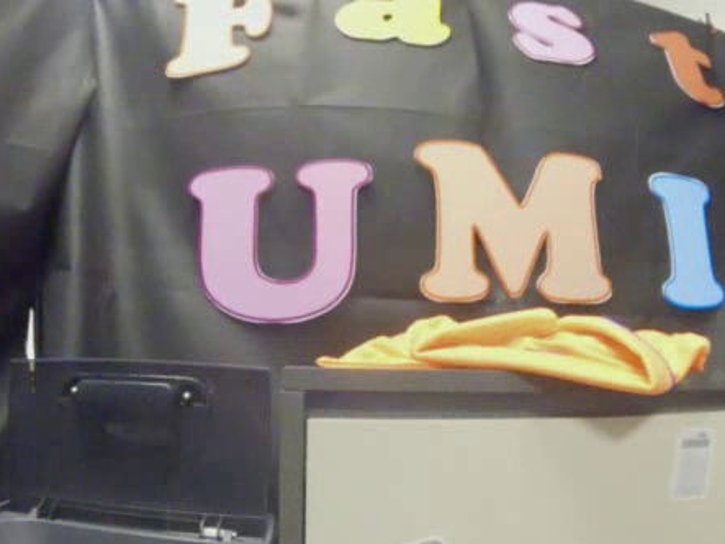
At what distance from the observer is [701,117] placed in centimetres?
94.6

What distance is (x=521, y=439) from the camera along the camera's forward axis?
302 mm

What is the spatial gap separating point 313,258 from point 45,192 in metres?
0.471

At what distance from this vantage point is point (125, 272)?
86.6 centimetres

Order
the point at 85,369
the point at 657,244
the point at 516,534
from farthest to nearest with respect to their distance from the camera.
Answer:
the point at 657,244 → the point at 85,369 → the point at 516,534

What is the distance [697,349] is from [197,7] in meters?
1.108

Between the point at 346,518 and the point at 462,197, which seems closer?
the point at 346,518

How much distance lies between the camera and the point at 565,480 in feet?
0.973

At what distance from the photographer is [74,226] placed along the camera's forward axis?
82.7 centimetres

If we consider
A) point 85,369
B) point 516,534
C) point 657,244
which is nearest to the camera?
point 516,534

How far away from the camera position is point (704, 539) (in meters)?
0.286

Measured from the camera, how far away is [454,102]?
921 mm

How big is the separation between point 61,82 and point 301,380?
860 mm

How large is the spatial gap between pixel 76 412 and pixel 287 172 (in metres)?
0.551

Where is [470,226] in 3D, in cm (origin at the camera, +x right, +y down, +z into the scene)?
(17.3, -8.7, 85.4)

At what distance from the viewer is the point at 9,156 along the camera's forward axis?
2.249 ft

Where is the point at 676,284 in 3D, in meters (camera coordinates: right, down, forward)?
(0.558, -0.002, 0.844)

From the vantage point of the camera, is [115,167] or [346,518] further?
[115,167]

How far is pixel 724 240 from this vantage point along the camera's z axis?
0.871 meters

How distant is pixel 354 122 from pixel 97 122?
0.467 meters

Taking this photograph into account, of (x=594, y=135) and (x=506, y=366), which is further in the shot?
(x=594, y=135)

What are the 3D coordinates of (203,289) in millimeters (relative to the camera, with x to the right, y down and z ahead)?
(-266, 27, 880)

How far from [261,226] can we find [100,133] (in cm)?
37.3
